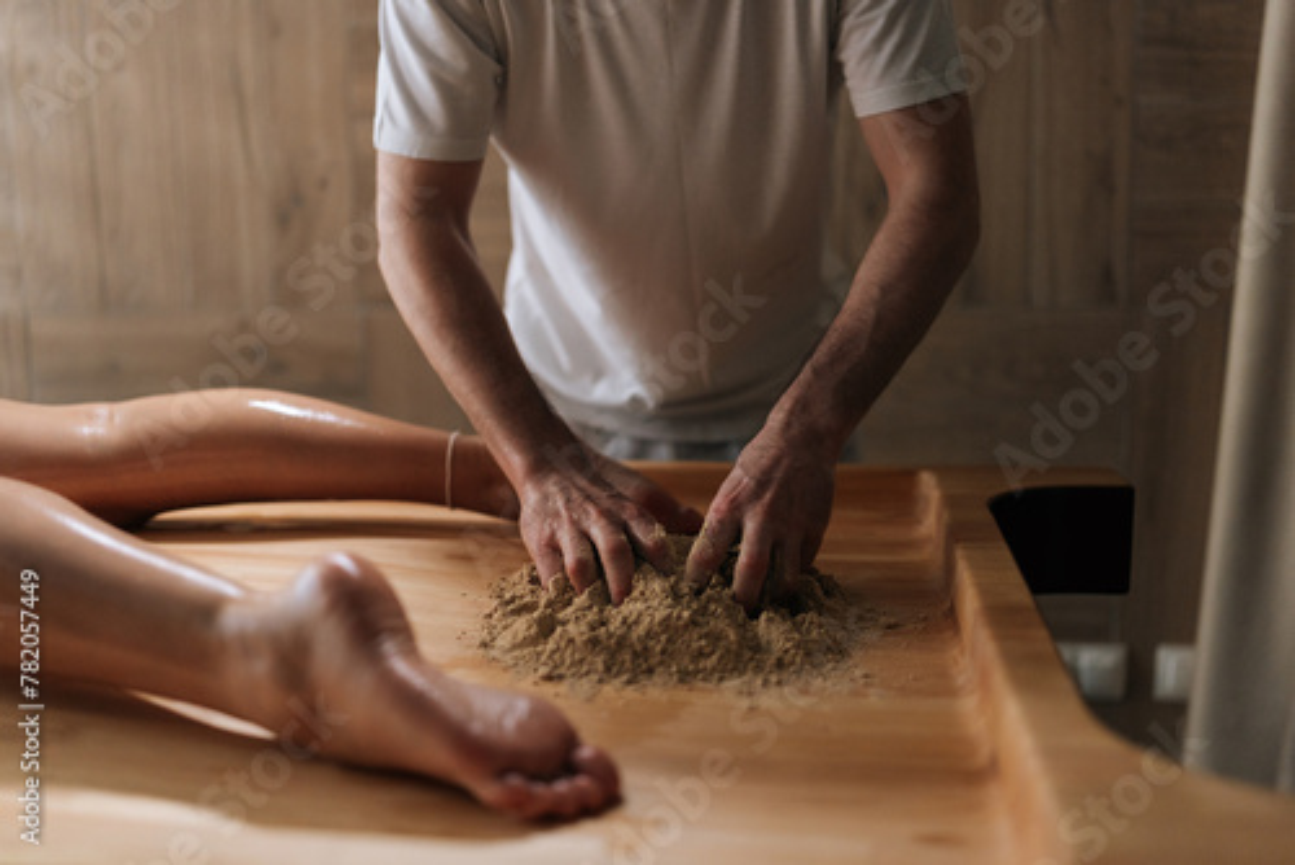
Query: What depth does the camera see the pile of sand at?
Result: roughly 163 centimeters
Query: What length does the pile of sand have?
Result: roughly 32 centimeters
